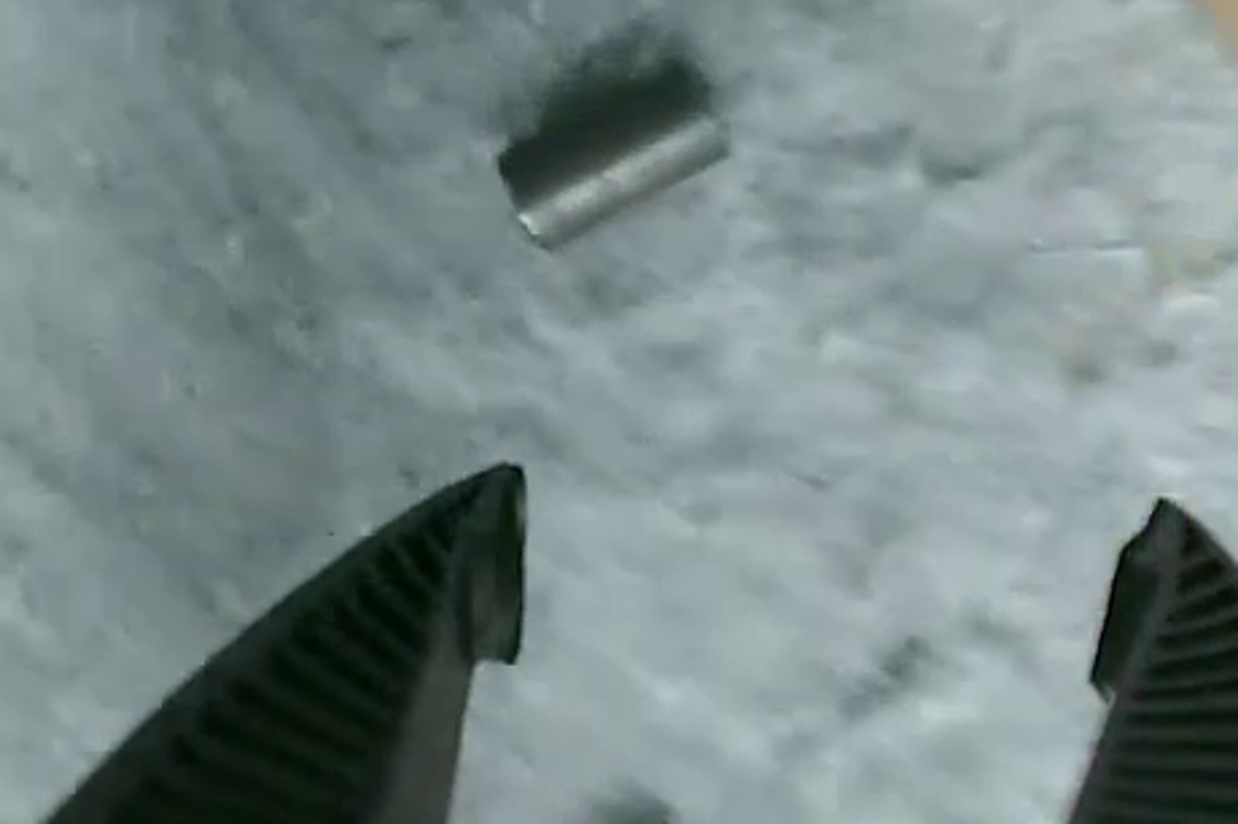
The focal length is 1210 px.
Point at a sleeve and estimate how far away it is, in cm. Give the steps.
Pixel: (612, 152)
Endpoints: (507, 187), (709, 81)
Size in pixels = √((709 − 507)² + (187 − 81)²) = 228 px
Physical size ≈ 3.9 cm
Distance from the camera = focal length × physical size / size in pixels = 1210 × 3.9 / 228 = 20.7 cm
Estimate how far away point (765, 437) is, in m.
0.21
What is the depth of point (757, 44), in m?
0.20
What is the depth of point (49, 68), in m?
0.20
